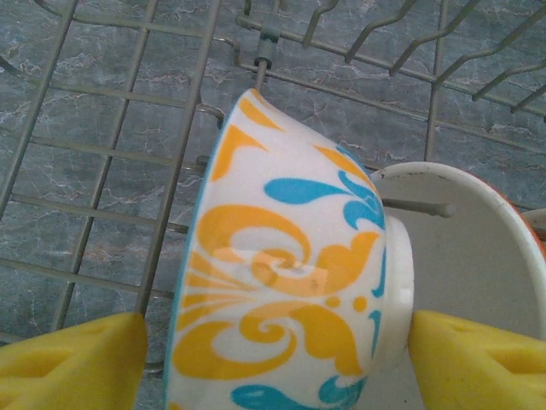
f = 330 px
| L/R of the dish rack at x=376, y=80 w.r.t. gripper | Right. |
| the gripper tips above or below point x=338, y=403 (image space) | Above. |
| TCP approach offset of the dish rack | 0.19 m. |
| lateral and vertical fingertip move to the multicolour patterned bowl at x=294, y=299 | Right: 0.00 m, then up: 0.02 m. |
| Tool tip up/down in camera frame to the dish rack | Up. |
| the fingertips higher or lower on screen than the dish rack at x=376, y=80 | Lower. |
